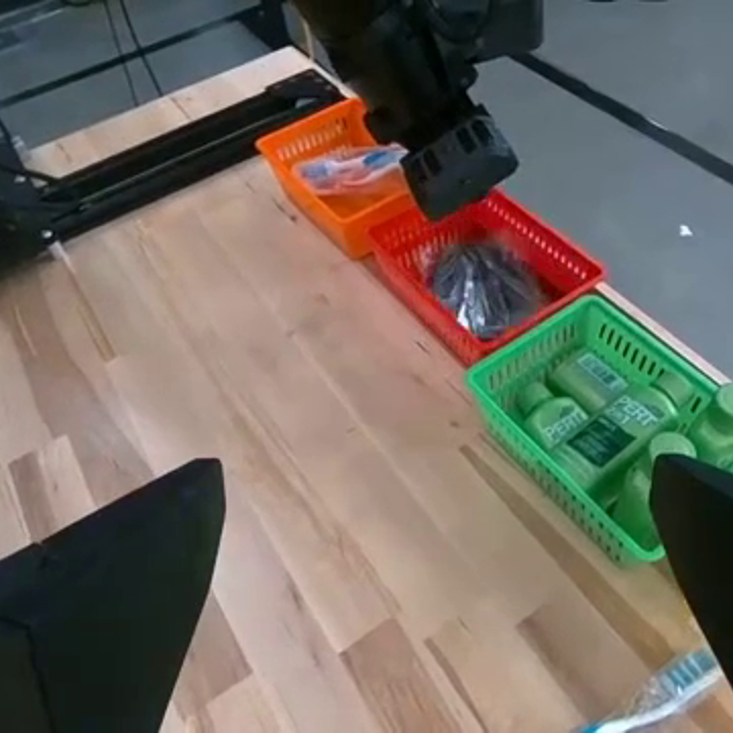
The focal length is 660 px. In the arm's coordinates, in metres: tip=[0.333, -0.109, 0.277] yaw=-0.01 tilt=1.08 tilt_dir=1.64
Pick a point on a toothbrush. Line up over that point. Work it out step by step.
Toothbrush: at (685, 681)
Spot straight below the gripper: below the picture
Gap right in the picture ≈ 0.103 m
Gap up in the picture ≈ 0.038 m
Picture right, in the arm's axes = (cos(yaw), sin(yaw)) = (cos(-0.01), sin(-0.01)) = (1.000, -0.010)
Picture up, in the arm's axes = (-sin(yaw), cos(yaw)) = (0.010, 1.000)
Move = gap right × picture right + gap up × picture up = 0.103 × (1.000, -0.010) + 0.038 × (0.010, 1.000) = (0.103, 0.037) m
New position = tip + move = (0.333, -0.109) + (0.103, 0.037) = (0.436, -0.072) m
Distance to move = √(0.103² + 0.037²) = 0.109 m
Lined up already (within 0.02 m)? 0.109 ≥ 0.02, so no
